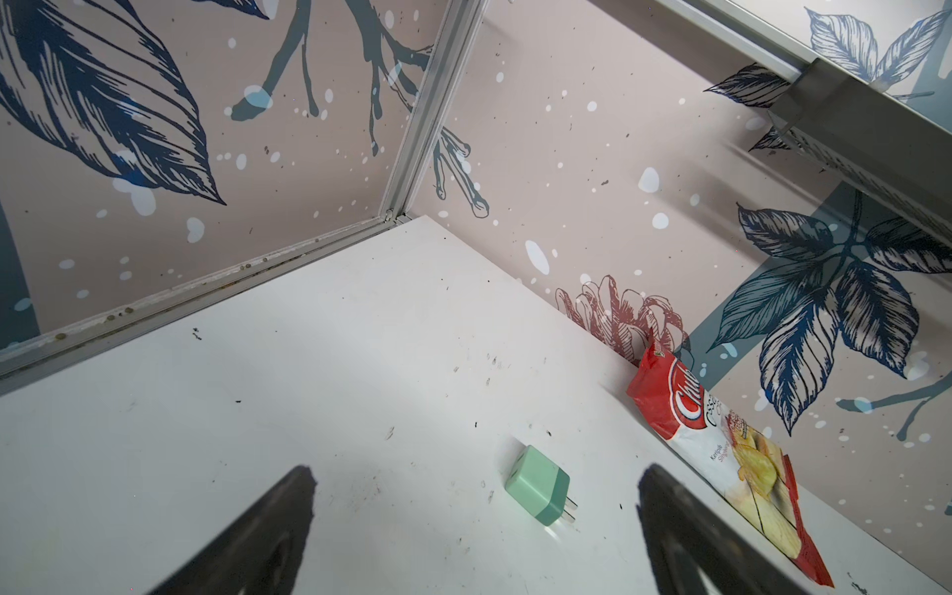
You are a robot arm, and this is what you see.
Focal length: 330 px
The gripper's remaining advance to be level with the green plug is 12.2cm.
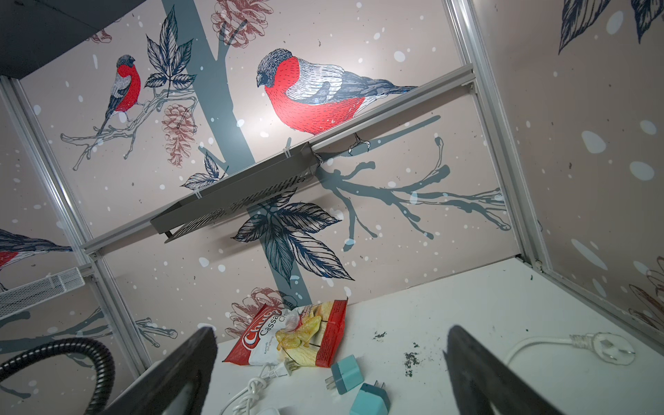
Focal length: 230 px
The gripper's remaining advance to be level with the teal plug at (x=347, y=376) is 16.0cm.
